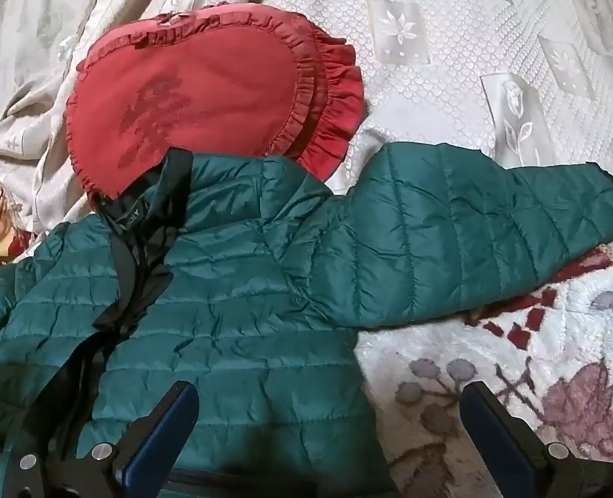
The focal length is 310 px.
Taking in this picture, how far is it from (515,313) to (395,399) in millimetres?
184

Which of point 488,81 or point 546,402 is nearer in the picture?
point 546,402

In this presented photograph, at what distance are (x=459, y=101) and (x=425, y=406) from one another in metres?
0.36

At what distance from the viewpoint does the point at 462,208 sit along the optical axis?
10.15 inches

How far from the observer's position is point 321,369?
0.20m

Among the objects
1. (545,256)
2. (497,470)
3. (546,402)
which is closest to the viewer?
(497,470)

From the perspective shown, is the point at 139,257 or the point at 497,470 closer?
the point at 497,470

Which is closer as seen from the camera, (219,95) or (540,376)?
(540,376)

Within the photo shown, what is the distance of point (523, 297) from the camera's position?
0.899 feet

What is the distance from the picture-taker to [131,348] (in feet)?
0.74

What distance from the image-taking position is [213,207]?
343 millimetres

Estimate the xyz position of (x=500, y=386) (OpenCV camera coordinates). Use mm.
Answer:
(157, 106, 194)

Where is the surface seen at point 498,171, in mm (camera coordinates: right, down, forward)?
(210, -94, 289)

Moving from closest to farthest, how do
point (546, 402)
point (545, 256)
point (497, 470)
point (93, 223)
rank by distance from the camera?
1. point (497, 470)
2. point (546, 402)
3. point (545, 256)
4. point (93, 223)

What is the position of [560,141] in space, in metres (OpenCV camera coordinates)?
(0.358, -0.174, 0.315)

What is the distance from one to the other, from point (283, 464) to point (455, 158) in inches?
11.42

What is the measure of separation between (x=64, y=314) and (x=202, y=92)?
0.30 metres

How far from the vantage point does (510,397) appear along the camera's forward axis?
18.3 cm

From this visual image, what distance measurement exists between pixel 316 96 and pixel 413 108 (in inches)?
4.90

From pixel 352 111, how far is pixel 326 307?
254mm

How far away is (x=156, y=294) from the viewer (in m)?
0.30

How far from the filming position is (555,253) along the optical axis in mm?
236

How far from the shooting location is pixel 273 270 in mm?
301
